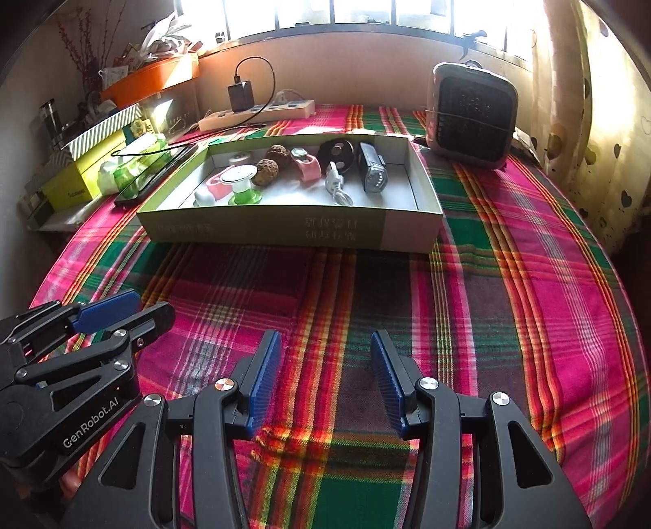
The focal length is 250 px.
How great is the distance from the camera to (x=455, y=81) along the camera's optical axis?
195 mm

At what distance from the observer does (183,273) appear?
17.2 cm

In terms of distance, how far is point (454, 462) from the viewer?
4.3 cm

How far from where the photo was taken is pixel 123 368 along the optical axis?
7.0cm

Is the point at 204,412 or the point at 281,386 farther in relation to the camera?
the point at 281,386

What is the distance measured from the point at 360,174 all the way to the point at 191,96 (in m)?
0.60

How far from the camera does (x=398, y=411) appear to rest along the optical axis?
69 millimetres

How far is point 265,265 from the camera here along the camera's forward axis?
171 mm

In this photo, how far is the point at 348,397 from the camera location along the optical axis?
0.370 ft

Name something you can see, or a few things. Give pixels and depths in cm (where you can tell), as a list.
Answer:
- white cable (338,189)
- black bike light (372,169): 20.1 cm
- small heater (472,114): 21.3 cm
- green-based spool (243,185): 20.0 cm
- shallow cardboard box (285,232): 16.8 cm

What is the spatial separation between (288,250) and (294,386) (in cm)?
9.7

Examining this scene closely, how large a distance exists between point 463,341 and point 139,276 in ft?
0.81

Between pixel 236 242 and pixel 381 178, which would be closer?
pixel 236 242

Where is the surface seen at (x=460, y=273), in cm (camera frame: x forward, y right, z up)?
(15.7, 9.5, 0.0)

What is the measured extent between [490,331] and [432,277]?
54mm

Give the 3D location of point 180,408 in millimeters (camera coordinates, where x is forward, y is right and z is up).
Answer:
(64, -47, -45)

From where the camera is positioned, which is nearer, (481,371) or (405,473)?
(405,473)

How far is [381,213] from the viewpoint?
0.482 feet
